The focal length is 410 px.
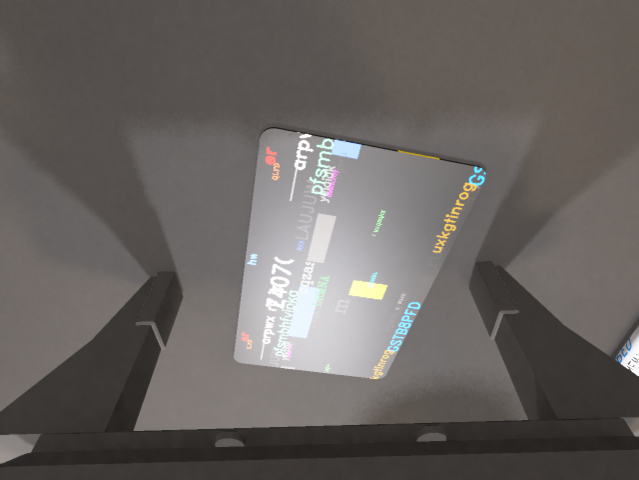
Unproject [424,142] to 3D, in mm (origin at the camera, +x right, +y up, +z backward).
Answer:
(24, 22, -92)

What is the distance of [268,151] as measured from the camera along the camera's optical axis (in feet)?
0.302

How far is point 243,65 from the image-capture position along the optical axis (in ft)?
0.268

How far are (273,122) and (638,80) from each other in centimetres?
7.7

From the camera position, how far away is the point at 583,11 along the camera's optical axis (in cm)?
7.6

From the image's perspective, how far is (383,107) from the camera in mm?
87

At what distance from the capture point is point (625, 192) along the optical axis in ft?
0.328

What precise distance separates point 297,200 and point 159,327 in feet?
0.154

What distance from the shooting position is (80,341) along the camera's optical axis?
134 millimetres

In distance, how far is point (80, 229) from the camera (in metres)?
0.106

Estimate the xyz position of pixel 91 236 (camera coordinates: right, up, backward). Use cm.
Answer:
(-6.1, 0.1, -10.8)

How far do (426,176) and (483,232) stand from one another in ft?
0.082

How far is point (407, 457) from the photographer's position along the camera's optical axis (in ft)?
0.204
